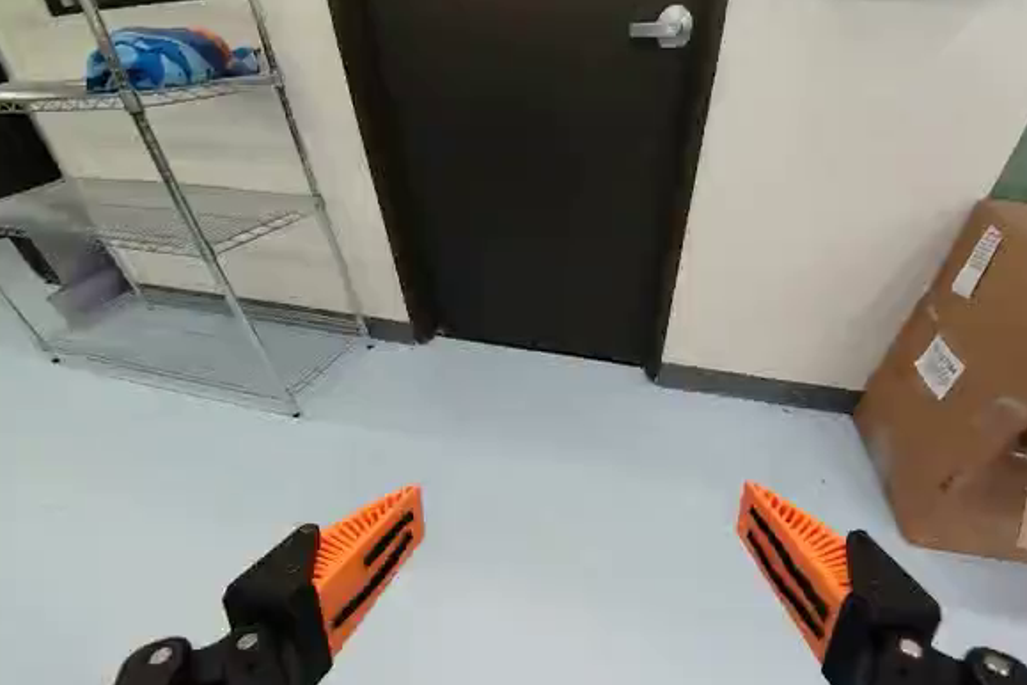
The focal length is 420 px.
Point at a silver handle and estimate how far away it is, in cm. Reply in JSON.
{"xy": [671, 29], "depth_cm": 92.6}
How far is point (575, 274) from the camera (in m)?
1.399
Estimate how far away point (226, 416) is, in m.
1.323
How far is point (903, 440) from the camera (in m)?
1.064
